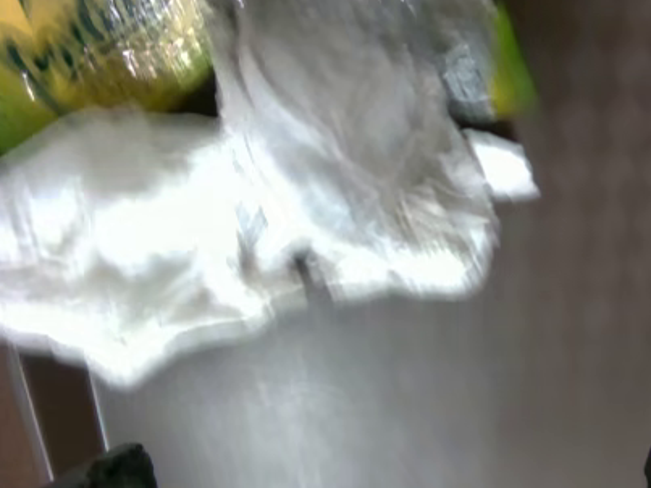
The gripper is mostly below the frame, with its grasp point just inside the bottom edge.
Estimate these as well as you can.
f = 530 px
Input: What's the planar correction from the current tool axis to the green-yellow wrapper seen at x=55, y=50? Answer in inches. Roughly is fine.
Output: Move 3in left and 3in up.
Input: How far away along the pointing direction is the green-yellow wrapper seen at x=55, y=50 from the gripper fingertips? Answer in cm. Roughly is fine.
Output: Around 6cm to go.
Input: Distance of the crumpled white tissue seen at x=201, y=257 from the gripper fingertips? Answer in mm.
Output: 82mm.
